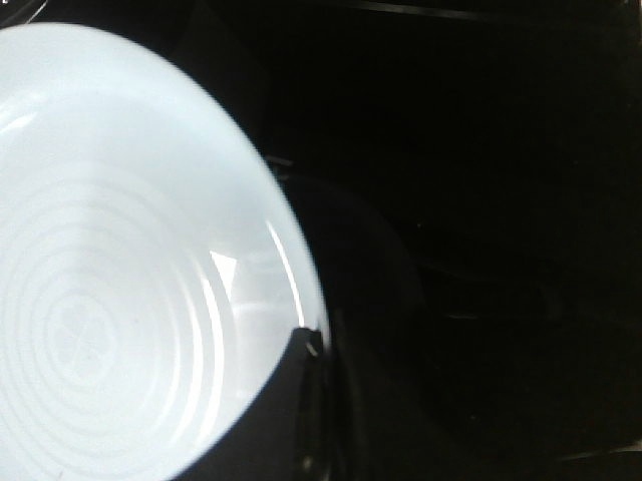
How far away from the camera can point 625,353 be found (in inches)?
6.03

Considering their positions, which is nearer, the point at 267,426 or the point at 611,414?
the point at 267,426

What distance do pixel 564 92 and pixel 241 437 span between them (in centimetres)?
15.8

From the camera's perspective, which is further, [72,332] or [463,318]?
[463,318]

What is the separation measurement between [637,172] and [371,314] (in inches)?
3.88

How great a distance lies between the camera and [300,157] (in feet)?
0.652

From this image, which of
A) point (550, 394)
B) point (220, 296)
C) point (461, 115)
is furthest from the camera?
point (461, 115)

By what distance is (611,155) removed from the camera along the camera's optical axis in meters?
0.163

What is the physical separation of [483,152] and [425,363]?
77 mm

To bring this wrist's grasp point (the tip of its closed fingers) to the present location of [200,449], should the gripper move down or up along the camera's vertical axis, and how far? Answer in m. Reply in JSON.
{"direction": "down", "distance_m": 0.027}

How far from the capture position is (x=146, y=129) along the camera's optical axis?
134 millimetres

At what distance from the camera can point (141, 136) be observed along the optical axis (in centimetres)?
13.5

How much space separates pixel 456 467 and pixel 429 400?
0.112m

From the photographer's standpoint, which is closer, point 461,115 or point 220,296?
point 220,296

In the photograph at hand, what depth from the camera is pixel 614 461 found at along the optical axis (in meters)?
0.150

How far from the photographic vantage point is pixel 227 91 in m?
0.214

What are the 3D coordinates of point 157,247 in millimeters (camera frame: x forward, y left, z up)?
(137, 44, -5)

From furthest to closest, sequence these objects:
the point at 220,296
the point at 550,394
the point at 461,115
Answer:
the point at 461,115 > the point at 550,394 > the point at 220,296

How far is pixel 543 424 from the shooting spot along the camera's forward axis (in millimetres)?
158

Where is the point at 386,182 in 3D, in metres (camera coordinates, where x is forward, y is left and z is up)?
(0.186, -0.026, 0.017)

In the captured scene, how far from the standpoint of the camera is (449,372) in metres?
0.169

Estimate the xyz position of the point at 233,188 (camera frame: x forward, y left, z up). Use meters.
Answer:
(0.130, 0.022, 0.011)

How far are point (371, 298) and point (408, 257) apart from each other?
0.020 metres

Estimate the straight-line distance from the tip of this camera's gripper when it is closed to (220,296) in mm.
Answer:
36

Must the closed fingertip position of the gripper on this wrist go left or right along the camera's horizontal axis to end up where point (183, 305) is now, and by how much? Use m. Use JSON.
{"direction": "left", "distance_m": 0.040}

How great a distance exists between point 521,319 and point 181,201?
115 millimetres

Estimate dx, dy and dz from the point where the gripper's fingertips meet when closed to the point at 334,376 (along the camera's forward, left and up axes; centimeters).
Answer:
(-2.4, 0.0, 0.4)
